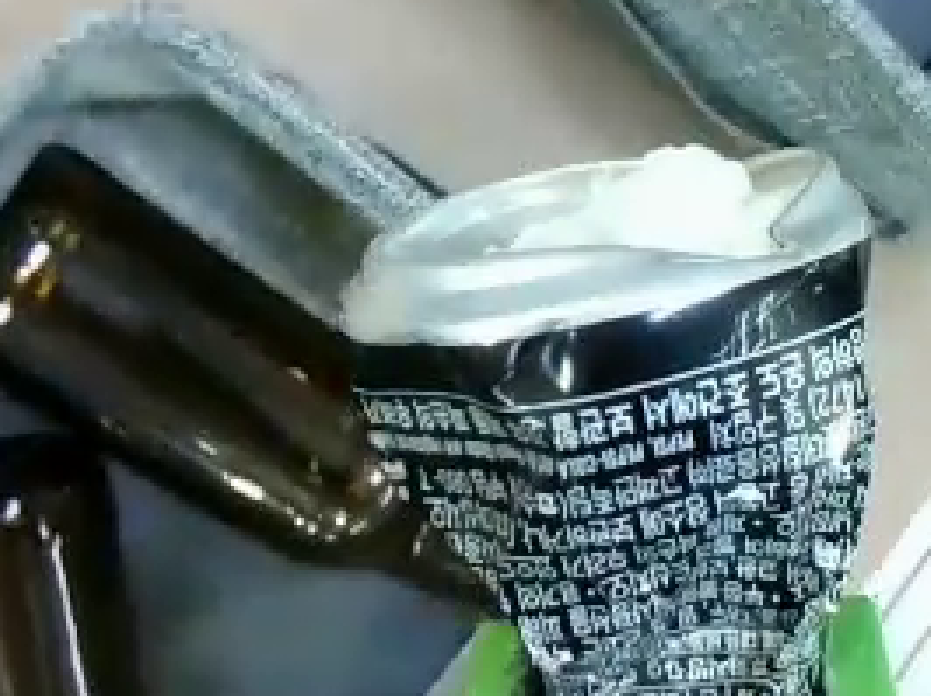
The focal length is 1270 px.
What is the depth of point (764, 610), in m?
0.125
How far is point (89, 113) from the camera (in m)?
0.280
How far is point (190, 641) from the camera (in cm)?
33.0
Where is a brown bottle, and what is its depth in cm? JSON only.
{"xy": [89, 302], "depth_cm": 25.8}
